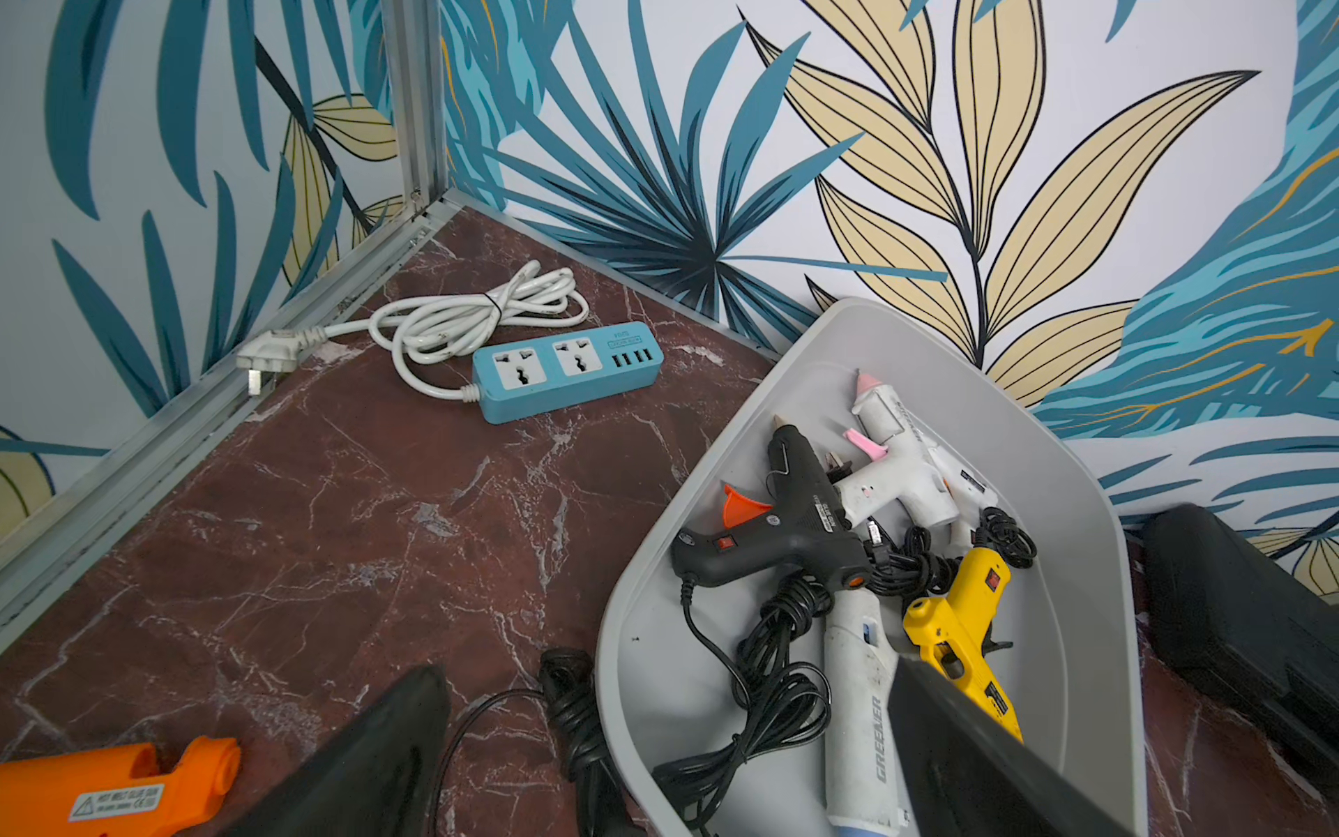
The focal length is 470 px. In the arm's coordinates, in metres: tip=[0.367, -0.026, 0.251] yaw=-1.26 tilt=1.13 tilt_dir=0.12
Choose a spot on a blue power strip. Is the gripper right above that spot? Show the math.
Blue power strip: at (570, 371)
Where the gripper would land: (518, 746)
Error right in the image ≈ -0.006 m, ignoring height (the point only appears right of the landing spot because of the viewpoint)
Error up in the image ≈ 0.239 m
Image right, in the arm's axes = (cos(yaw), sin(yaw)) = (cos(-1.26), sin(-1.26)) = (0.306, -0.952)
Image up, in the arm's axes = (-sin(yaw), cos(yaw)) = (0.952, 0.306)
Move = error right · image right + error up · image up = -0.006 · (0.306, -0.952) + 0.239 · (0.952, 0.306) = (0.226, 0.079) m
Goal = tip + move = (0.367, -0.026) + (0.226, 0.079) = (0.593, 0.053) m
Distance to move = √(0.226² + 0.079²) = 0.239 m
Lined up (within 0.02 m)? 0.239 ≥ 0.02, so no
